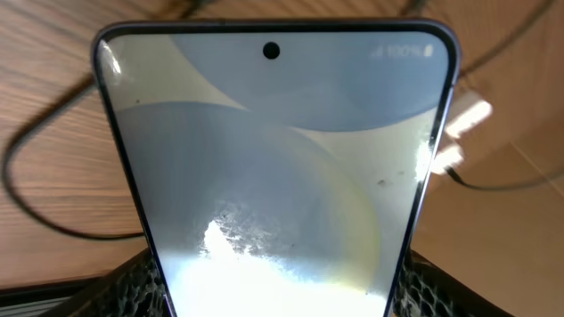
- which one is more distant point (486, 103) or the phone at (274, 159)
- Point (486, 103).
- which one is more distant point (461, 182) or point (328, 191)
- Point (461, 182).
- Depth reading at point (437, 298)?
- About 6.9 cm.
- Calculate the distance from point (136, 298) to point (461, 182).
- About 79.0 cm.
